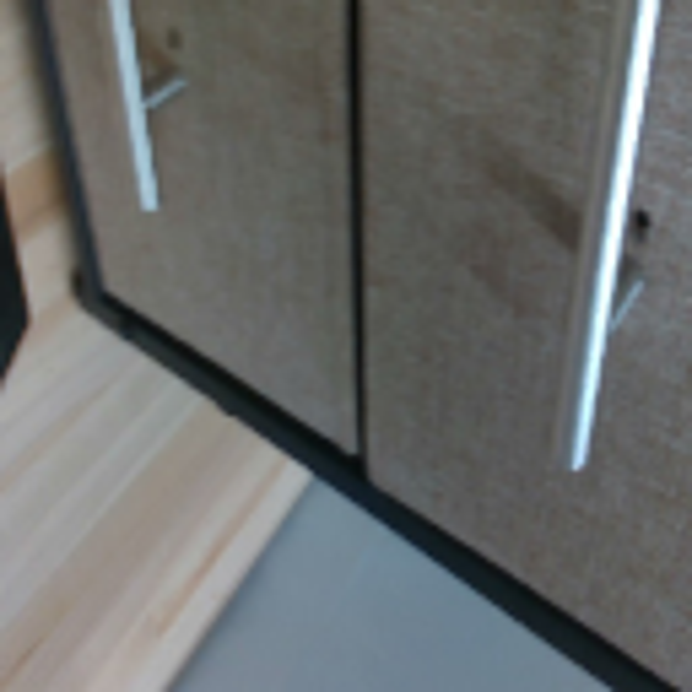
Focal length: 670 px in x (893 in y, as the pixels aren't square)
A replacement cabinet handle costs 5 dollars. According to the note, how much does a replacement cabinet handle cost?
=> A replacement cabinet handle costs 5 dollars.
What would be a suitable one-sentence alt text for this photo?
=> A tilted close-up of two brownish-grey panels with silver bar handles, set in a dark frame above a pale wooden surface and a grey one.
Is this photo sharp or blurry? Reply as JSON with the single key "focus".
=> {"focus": "blurry"}
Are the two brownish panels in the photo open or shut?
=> Both of the panels appear to be shut.
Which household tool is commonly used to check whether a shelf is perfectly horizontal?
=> A spirit level
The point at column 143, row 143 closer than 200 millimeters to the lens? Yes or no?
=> No.
